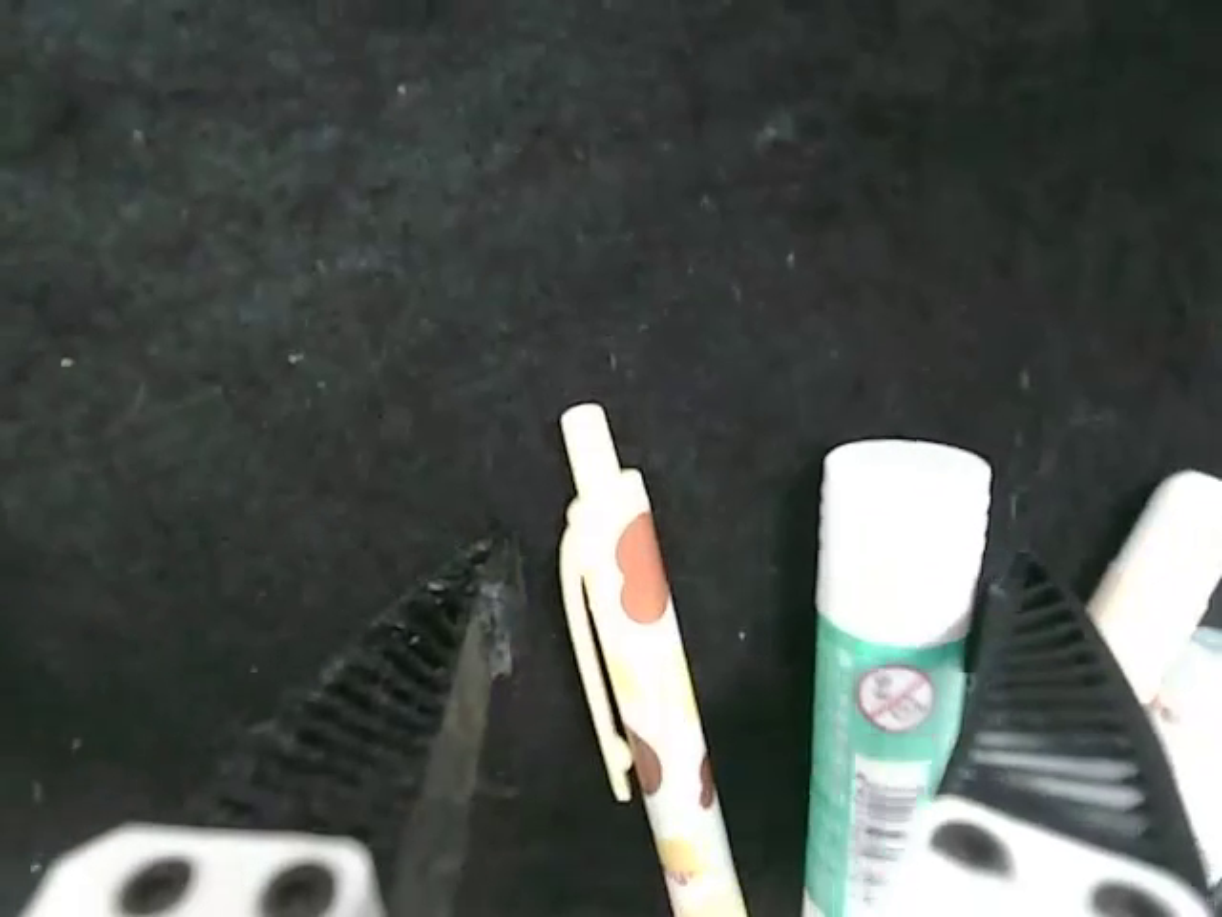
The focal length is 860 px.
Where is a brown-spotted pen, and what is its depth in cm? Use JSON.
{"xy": [640, 709], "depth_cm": 12.3}
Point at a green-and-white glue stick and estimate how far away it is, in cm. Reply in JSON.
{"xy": [888, 652], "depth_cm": 11.3}
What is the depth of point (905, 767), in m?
0.117
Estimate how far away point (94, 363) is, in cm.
11.1
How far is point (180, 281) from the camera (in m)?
0.109
